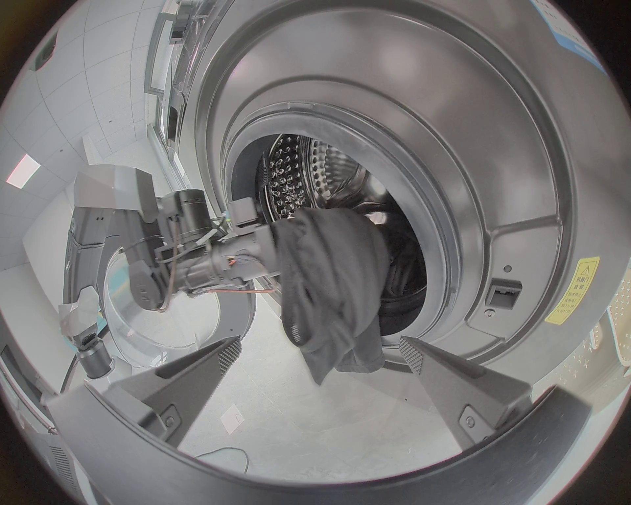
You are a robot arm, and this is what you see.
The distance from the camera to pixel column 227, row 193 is 22.2 centimeters.
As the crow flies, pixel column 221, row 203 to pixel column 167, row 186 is 352.8 centimeters.
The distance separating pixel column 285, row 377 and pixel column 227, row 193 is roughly 60.5 centimeters.
